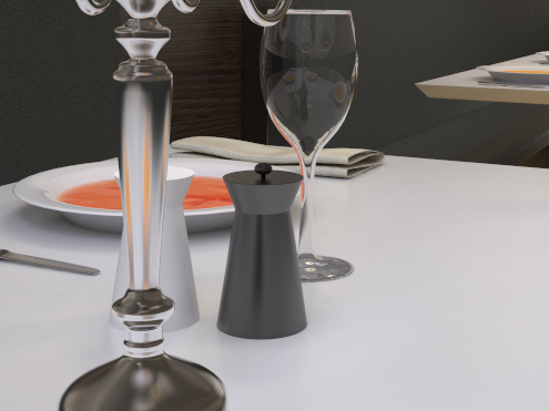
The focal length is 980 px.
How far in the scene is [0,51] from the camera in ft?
6.03

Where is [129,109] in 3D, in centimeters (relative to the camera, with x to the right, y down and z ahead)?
(-7, -5, 46)

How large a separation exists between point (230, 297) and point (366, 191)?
1.73 feet

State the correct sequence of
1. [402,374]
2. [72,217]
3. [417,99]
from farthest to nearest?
[417,99] → [72,217] → [402,374]

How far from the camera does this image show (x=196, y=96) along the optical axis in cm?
279

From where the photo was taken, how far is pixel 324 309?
2.55 ft

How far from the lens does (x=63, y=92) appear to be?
6.57ft

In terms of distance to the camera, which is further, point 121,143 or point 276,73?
point 276,73

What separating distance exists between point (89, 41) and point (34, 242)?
45.6 inches

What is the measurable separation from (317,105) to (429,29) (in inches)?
134

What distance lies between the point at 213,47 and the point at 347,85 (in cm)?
205

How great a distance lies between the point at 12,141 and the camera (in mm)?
1878

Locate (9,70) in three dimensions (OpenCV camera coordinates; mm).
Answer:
(-496, -254, 1859)

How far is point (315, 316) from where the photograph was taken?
763mm

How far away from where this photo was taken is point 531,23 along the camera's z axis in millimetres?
5868

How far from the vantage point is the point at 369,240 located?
98 centimetres

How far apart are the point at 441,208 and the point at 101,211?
1.29 ft

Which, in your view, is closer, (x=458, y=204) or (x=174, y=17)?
(x=458, y=204)

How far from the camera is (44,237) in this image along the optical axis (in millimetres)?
997

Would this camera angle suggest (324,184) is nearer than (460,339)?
No

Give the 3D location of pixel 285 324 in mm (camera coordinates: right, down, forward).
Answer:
(8, 84, 719)

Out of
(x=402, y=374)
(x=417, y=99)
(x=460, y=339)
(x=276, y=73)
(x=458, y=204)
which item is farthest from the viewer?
(x=417, y=99)

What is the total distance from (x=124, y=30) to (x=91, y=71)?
5.46 ft
